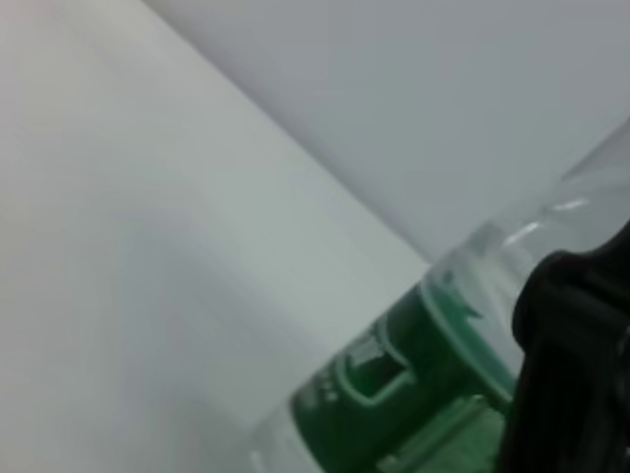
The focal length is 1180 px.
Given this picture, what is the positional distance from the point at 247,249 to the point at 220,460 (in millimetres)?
197

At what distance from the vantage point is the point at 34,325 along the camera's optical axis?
336mm

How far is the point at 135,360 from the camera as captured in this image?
1.212ft

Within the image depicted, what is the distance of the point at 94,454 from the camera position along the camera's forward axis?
0.308m

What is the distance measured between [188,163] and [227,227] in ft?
0.145

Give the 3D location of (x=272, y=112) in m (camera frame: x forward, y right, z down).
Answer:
(0.820, -0.028, -0.084)

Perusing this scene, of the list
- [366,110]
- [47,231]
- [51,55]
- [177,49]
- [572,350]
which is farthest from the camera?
[366,110]

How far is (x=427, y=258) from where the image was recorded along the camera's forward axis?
0.906 metres

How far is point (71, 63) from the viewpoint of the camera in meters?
0.545

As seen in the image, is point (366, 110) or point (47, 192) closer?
point (47, 192)

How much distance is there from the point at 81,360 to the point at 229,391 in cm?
7.8

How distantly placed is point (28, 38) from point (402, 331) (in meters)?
0.256

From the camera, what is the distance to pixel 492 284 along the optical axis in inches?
13.01

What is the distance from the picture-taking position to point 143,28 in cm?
70.4

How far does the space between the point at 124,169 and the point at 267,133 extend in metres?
0.276

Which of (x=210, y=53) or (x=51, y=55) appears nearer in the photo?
(x=51, y=55)

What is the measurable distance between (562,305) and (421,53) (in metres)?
0.642

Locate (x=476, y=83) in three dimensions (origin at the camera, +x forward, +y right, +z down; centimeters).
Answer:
(84.0, 11.4, -10.9)

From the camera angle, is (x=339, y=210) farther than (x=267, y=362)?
Yes

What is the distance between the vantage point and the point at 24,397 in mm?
303

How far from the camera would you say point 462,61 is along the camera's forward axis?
830 millimetres

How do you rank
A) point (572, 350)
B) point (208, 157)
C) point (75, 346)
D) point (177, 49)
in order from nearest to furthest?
point (572, 350)
point (75, 346)
point (208, 157)
point (177, 49)

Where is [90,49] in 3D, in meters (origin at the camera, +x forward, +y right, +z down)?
(0.587, -0.104, -0.087)
